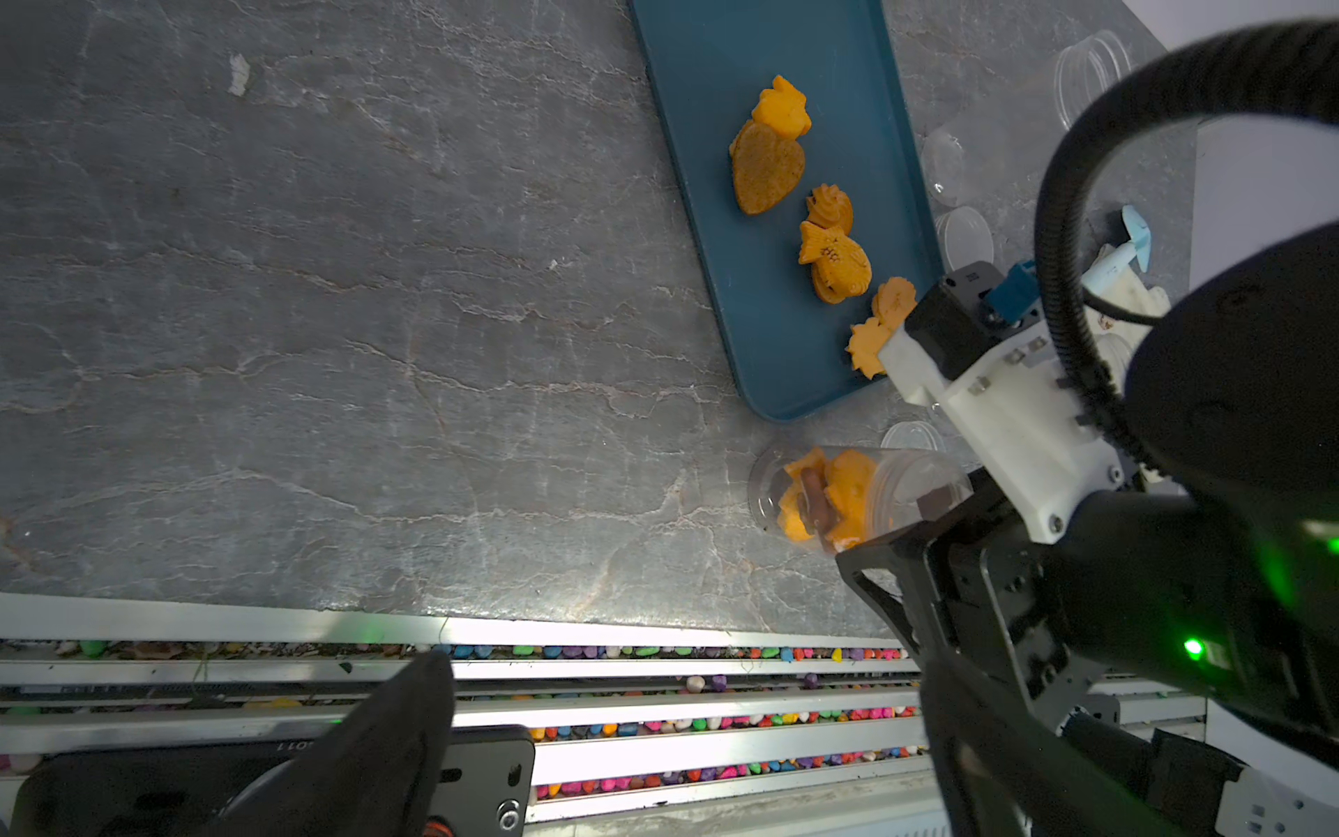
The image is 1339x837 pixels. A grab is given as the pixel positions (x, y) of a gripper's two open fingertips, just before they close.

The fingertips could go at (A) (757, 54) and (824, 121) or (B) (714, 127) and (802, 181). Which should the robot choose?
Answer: B

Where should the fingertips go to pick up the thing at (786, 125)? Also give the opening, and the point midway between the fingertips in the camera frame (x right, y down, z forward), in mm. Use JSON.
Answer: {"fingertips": [[731, 102], [803, 181]], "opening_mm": 71, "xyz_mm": [65, -175, 325]}

